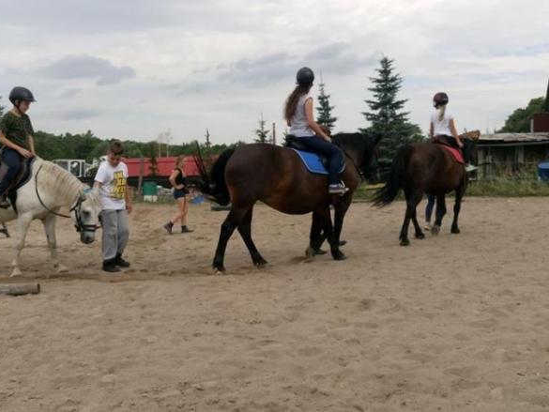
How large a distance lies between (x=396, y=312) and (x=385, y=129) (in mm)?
25086

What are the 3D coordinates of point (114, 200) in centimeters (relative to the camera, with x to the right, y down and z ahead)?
(-227, -8, 866)

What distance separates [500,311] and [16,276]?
6.17m

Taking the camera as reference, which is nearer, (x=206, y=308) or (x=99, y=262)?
(x=206, y=308)

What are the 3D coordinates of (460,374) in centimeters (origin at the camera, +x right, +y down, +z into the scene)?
(128, 116, 422)

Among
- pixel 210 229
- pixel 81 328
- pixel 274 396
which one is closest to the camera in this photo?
pixel 274 396

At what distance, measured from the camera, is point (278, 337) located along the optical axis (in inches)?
200

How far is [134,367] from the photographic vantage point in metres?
4.43

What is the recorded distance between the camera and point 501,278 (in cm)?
721

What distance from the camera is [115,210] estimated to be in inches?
341

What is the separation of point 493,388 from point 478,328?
1312 millimetres

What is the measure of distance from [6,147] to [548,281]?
7.04 m

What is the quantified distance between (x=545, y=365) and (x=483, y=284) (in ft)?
8.51

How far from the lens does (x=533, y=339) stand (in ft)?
16.1

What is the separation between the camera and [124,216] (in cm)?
884

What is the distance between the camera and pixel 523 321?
5.41 meters

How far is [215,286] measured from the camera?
7.17 meters

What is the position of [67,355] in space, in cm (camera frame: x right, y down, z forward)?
(-161, 116, 474)

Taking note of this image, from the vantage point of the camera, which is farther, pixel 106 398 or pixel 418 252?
pixel 418 252

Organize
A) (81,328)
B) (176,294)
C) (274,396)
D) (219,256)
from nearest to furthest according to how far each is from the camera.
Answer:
(274,396)
(81,328)
(176,294)
(219,256)

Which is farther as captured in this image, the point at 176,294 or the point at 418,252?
the point at 418,252

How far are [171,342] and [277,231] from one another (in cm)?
848

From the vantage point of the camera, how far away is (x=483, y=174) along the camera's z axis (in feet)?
81.9
